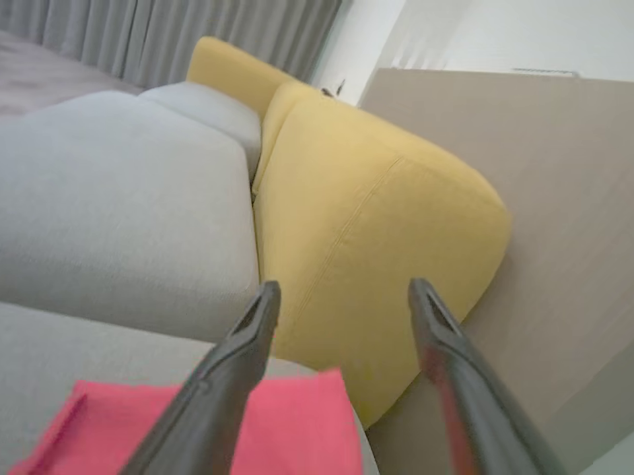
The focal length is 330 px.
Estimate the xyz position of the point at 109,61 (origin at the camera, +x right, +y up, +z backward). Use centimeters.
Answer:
(-180.9, 153.4, -303.1)

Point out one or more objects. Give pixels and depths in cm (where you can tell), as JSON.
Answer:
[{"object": "backrest", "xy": [366, 231], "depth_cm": 44.5}, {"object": "beige wall panel", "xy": [611, 197], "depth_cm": 41.7}, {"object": "garment", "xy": [300, 422]}]

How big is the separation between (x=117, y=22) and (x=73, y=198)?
3.235 meters

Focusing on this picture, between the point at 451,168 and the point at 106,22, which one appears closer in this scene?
the point at 451,168

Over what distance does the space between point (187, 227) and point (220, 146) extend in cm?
62.7

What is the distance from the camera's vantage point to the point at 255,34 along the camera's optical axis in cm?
308.0

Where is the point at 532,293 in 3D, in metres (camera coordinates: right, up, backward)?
(0.331, -0.086, -0.471)

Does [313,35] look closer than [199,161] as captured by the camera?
No

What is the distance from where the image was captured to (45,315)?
34.1cm

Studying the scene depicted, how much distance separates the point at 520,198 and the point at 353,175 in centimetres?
31.7

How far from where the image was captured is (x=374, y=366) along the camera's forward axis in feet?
1.800

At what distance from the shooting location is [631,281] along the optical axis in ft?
1.182

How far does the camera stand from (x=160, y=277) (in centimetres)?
49.6

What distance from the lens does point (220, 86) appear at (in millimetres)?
2471

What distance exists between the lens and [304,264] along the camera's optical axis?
506 mm

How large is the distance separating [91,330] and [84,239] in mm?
186

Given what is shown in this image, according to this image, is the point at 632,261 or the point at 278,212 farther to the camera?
the point at 278,212

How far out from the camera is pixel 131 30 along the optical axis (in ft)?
9.697
